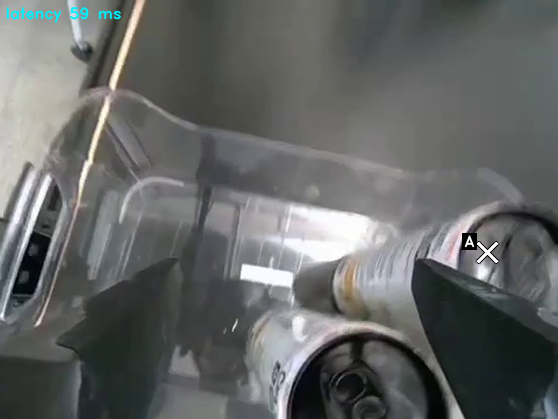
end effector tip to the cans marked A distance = 8.0cm
